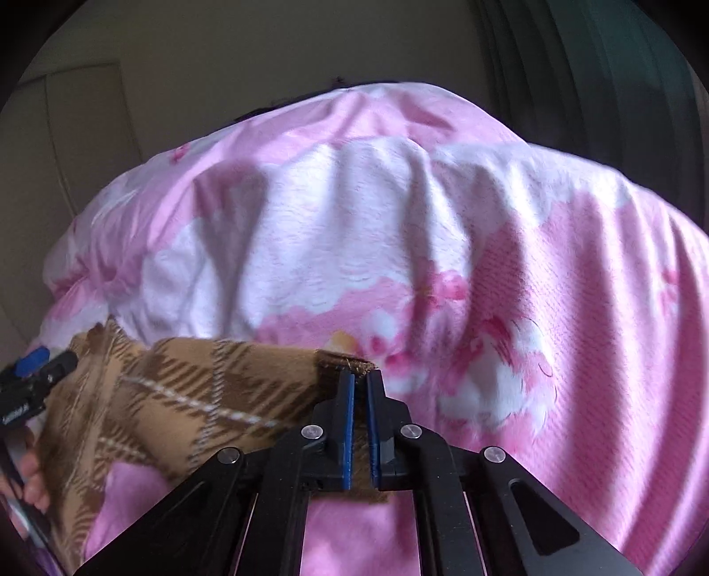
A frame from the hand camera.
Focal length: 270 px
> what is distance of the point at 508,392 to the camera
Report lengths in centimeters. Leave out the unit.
10.3
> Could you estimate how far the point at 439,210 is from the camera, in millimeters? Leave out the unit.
149
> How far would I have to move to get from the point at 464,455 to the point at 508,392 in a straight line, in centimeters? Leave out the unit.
4.8
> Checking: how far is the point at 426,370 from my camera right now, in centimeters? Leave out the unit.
13.6
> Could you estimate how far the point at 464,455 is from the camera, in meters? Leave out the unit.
0.070
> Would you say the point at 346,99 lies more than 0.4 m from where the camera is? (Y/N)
N
